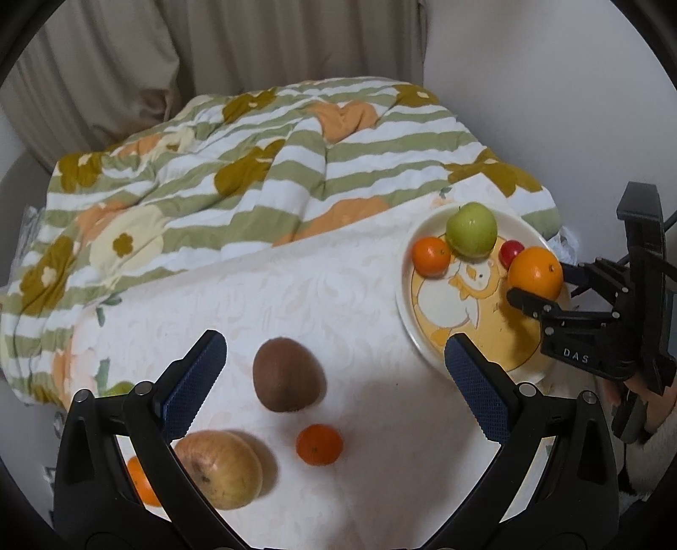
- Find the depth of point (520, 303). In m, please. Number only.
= 0.178
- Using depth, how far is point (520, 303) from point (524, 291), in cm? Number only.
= 1.1
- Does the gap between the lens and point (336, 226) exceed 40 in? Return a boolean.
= False
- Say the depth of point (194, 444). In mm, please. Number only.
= 129
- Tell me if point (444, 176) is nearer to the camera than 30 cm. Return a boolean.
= False
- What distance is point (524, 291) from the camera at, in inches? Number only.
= 6.9
